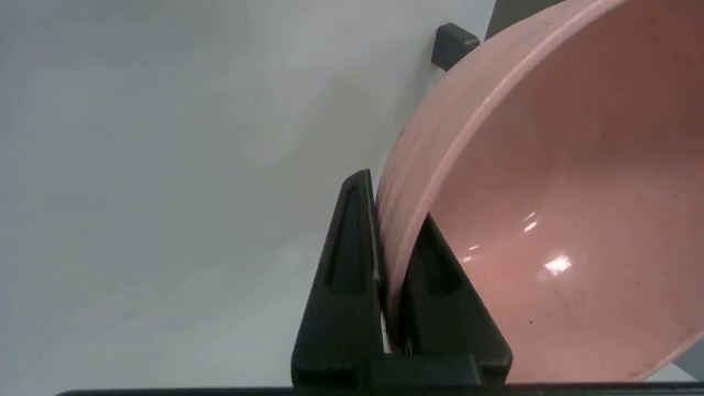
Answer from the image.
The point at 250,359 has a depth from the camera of 25 centimeters.
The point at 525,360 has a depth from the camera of 14 centimeters.
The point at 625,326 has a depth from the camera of 14 centimeters.
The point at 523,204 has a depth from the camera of 15 centimeters.
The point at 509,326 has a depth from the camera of 15 centimeters.
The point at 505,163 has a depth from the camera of 14 centimeters.
